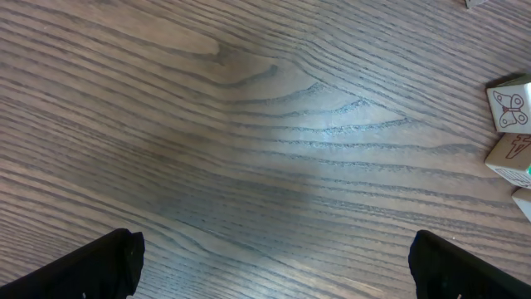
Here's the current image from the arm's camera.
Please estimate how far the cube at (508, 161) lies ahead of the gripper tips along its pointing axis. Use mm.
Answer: Around 77 mm
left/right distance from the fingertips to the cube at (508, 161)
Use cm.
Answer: Right: 15.2 cm
